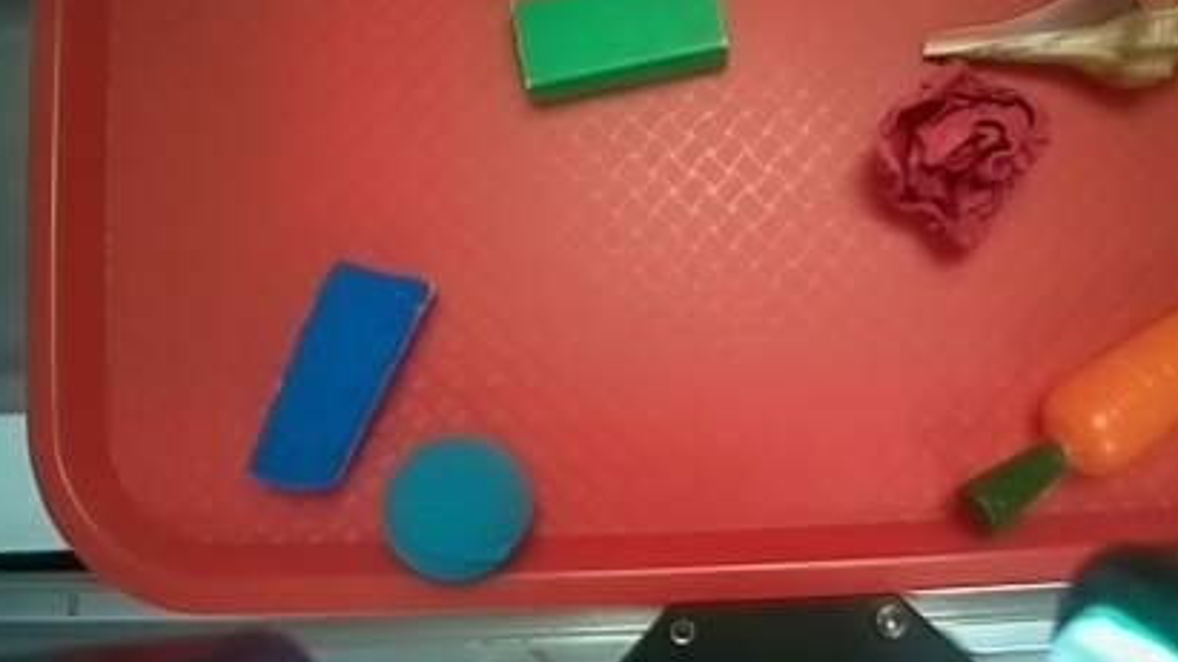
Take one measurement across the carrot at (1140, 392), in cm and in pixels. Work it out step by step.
True size ~ 2.9 cm
Endpoints: (1104, 353), (1172, 427)
Apparent size = sqrt((1172 - 1104)**2 + (427 - 353)**2) = 100 px
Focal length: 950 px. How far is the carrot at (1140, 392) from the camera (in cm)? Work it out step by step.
Depth = focal length * true size / apparent size = 950 * 2.9 / 100 = 27.6 cm
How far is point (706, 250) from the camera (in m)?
0.288
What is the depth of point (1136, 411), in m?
0.268
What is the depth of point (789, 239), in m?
0.289
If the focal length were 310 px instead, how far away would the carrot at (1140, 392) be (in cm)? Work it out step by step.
Depth = focal length * true size / apparent size = 310 * 2.9 / 100 = 9.0 cm
